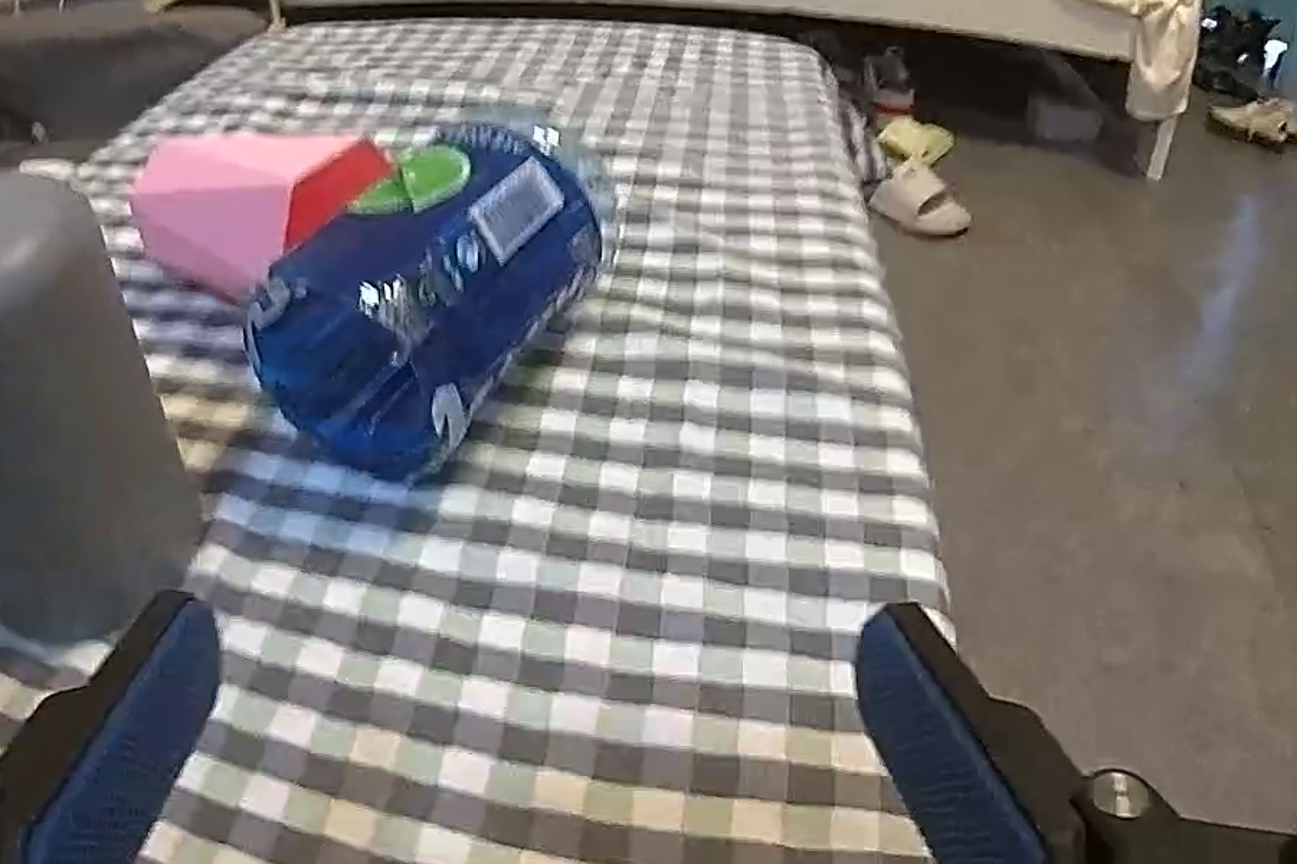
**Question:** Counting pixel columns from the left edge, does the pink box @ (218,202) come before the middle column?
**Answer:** yes

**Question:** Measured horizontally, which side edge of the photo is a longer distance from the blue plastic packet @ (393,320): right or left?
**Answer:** right

